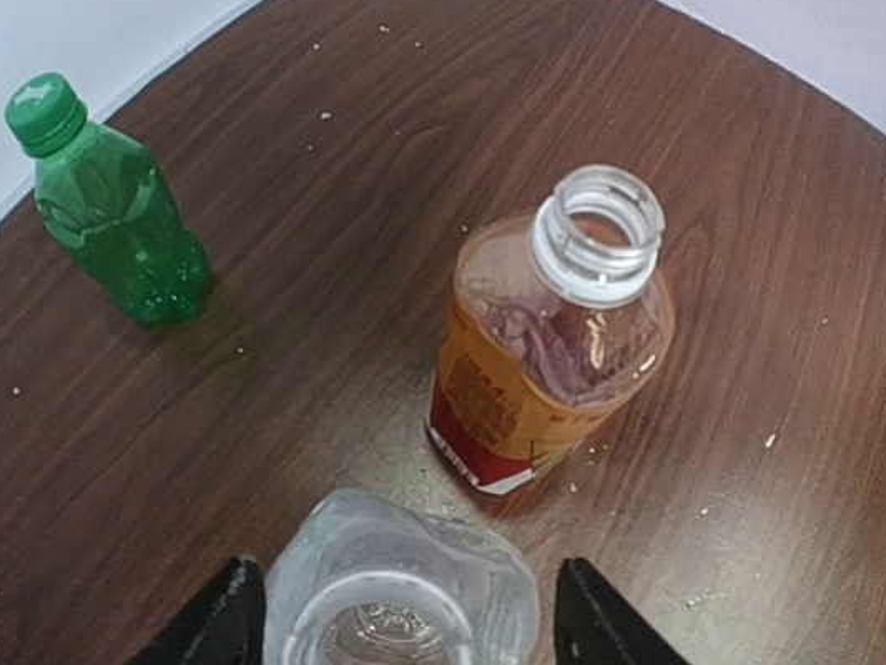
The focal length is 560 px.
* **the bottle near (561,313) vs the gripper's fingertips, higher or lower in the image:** higher
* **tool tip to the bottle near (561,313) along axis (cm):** 5.8
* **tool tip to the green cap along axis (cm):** 12.4
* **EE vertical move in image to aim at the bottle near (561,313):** up
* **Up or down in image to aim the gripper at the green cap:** up
